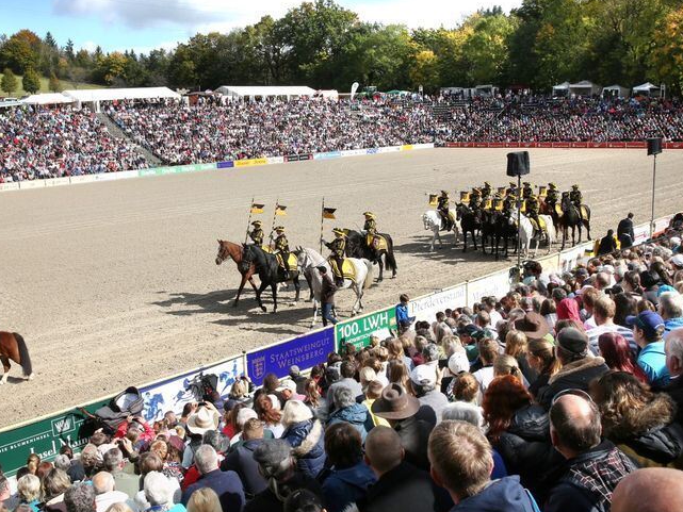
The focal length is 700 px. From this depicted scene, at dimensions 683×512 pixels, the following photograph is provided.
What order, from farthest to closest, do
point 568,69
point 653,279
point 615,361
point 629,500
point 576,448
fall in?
1. point 568,69
2. point 653,279
3. point 615,361
4. point 576,448
5. point 629,500

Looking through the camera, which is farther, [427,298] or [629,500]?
[427,298]

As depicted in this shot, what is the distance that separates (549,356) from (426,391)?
3.44 ft

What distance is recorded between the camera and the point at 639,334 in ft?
19.3

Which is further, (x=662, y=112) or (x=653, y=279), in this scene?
(x=662, y=112)

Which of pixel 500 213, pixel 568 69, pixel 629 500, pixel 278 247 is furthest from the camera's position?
pixel 568 69

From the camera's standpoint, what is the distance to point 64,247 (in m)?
23.8

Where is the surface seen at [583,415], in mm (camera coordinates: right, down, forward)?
(1046, 693, 3067)

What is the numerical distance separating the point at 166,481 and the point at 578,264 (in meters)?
11.8

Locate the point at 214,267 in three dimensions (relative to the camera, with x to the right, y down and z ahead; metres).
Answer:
(-3.74, 0.35, 20.48)

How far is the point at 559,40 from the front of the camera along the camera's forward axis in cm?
7344

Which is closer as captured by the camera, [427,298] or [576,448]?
[576,448]

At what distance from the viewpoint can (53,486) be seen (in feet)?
18.3

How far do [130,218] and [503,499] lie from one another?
94.1 ft

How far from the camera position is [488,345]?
6.81 metres

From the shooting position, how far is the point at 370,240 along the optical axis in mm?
17768

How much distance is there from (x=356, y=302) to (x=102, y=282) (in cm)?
721

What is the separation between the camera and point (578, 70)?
72.4 meters

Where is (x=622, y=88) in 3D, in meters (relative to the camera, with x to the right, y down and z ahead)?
(26.31, -15.67, 66.49)

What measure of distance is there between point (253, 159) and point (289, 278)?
130 ft

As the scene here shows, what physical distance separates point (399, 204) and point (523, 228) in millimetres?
11076

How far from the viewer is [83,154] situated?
4988 cm

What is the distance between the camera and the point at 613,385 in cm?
347
